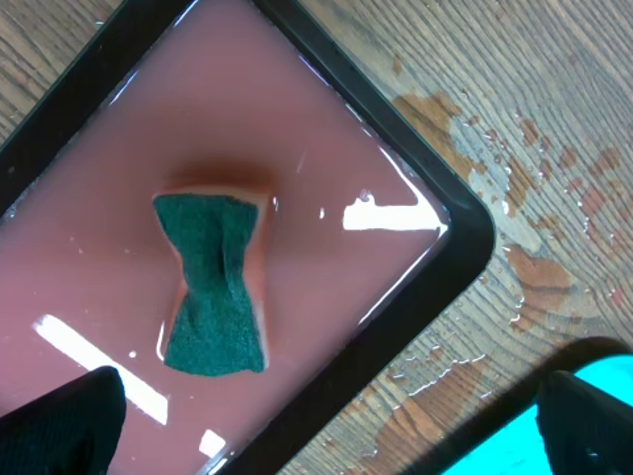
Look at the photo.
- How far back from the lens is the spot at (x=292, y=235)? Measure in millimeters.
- 224 mm.
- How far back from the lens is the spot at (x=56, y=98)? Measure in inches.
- 6.8 in.
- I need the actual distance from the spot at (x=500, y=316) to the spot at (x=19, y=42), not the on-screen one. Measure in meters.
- 0.286 m.
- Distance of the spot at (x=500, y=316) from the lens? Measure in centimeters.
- 25.3 cm.
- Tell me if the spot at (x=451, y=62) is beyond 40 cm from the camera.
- No.
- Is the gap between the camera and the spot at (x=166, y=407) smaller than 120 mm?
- No.
